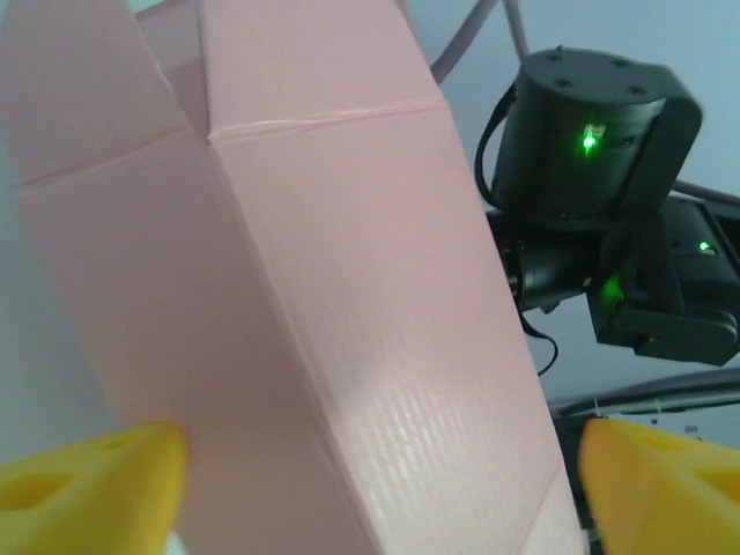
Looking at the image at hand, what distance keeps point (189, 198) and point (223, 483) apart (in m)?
0.057

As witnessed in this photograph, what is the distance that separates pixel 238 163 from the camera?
0.084m

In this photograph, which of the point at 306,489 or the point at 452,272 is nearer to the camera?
the point at 306,489

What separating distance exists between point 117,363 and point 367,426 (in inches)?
2.07

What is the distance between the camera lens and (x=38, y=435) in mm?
153

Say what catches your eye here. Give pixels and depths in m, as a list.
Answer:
- creased pink panel [347,290]: 0.098 m

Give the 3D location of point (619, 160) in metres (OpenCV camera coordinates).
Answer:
(0.094, -0.044, 0.168)

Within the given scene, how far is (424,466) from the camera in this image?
0.105 metres

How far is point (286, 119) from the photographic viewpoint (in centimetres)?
9.6

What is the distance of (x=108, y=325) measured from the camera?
0.297 ft

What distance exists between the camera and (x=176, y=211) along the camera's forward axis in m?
0.084

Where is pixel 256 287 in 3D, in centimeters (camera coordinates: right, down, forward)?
(-2.0, 0.2, 8.3)

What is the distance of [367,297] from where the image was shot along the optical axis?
102 millimetres

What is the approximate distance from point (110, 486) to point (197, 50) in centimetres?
7.7

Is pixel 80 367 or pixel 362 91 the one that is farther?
pixel 80 367

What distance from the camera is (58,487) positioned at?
71 millimetres

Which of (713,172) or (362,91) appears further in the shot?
(713,172)

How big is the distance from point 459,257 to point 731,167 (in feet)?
1.742
